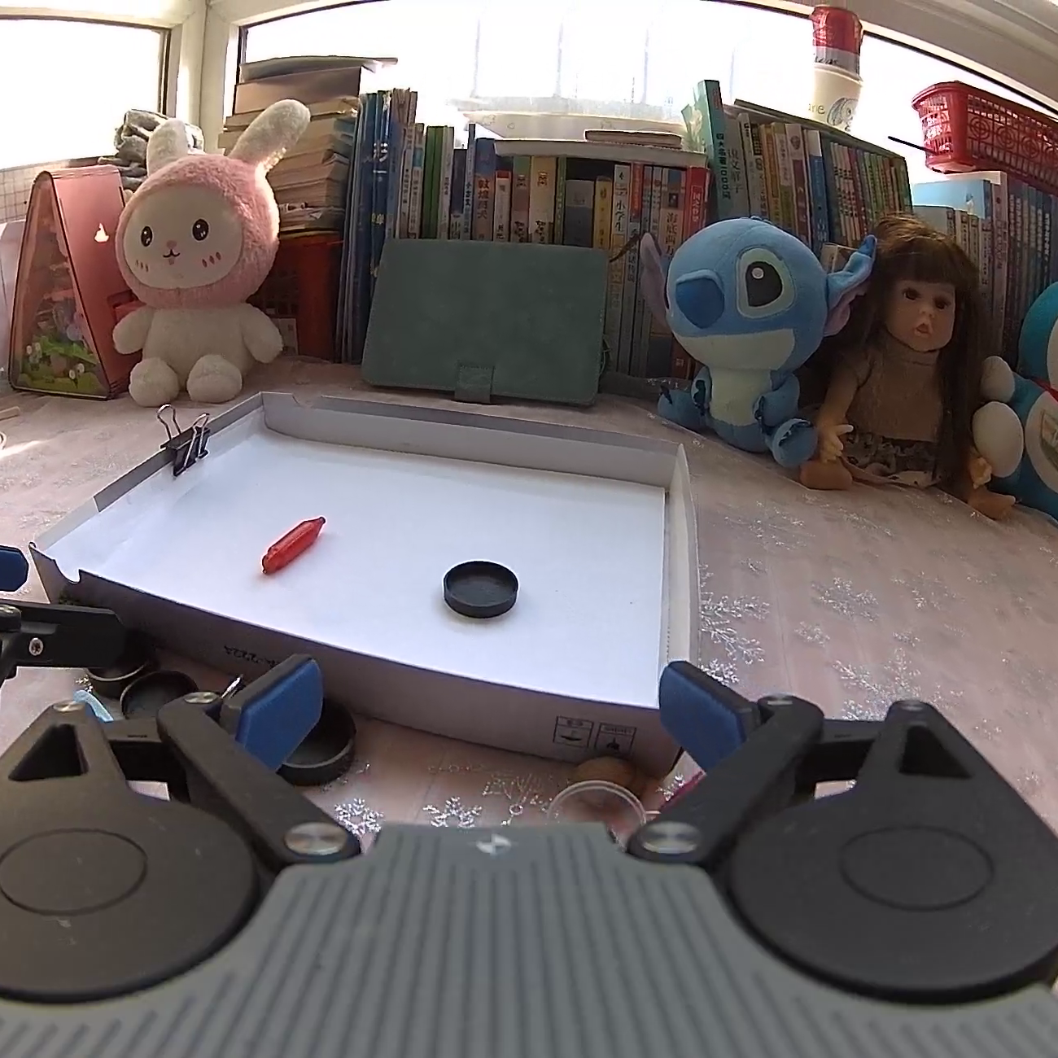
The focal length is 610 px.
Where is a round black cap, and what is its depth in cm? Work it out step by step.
Location: (478, 589)
Opposite edges: (443, 589), (518, 589)
Apparent span = 518 − 443 = 75 px
Real span ≈ 3.4 cm
Depth = focal length × real span ÷ apparent span = 610 × 3.4 ÷ 75 = 27.7 cm
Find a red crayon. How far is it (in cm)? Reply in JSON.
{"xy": [297, 541], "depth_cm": 29.6}
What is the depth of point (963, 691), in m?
0.225
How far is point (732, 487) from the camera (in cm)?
40.5
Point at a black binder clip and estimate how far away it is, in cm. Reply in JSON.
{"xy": [188, 442], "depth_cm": 34.3}
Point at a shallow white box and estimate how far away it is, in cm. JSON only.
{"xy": [414, 494], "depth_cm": 36.6}
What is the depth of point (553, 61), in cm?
66.3
